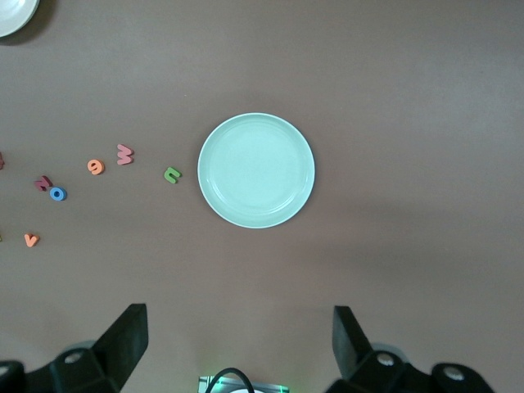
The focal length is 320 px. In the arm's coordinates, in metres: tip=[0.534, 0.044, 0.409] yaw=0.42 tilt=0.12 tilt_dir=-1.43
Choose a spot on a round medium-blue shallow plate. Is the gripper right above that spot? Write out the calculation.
Round medium-blue shallow plate: at (255, 160)
Spot straight below the gripper: (262, 179)
Error right in the picture ~ -0.012 m
Error up in the picture ~ 0.035 m
Picture right, in the arm's axes = (cos(yaw), sin(yaw)) = (cos(0.42), sin(0.42)) = (0.913, 0.408)
Picture up, in the arm's axes = (-sin(yaw), cos(yaw)) = (-0.408, 0.913)
Move = error right * picture right + error up * picture up = -0.012 * (0.913, 0.408) + 0.035 * (-0.408, 0.913) = (-0.025, 0.027) m
Goal = tip + move = (0.534, 0.044) + (-0.025, 0.027) = (0.509, 0.071) m
Distance to move = sqrt((-0.025)**2 + 0.027**2) = 0.037 m
Lined up (within 0.02 m)? 0.037 >= 0.02, so no
